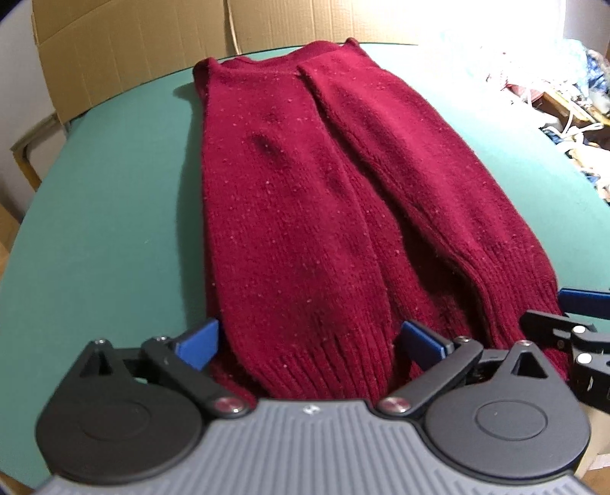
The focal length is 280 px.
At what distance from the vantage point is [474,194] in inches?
7.60

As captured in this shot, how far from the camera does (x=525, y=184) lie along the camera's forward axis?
238mm

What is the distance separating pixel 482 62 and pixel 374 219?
32.03 inches

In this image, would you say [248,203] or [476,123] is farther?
[476,123]

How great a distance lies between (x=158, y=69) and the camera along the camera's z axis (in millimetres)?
441

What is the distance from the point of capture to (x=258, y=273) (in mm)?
155

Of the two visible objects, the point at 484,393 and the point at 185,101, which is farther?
the point at 185,101

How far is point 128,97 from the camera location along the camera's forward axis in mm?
420

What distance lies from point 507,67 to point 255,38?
0.727m

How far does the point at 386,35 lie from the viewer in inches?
18.42

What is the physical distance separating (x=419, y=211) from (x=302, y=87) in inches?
8.28

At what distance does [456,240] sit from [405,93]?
0.662ft

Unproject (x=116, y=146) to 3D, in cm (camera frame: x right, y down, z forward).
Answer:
(-26.9, -15.4, 29.5)

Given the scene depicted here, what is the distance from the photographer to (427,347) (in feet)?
0.368

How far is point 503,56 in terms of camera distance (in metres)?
0.571

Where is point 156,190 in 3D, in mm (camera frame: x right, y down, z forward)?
(-148, -65, 233)

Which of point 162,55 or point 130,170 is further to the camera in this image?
point 162,55

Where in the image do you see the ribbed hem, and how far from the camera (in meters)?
(324, 361), 0.132 meters

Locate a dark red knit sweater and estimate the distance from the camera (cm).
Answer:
(305, 182), 19.1 cm

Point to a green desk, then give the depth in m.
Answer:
(114,190), 0.240 m
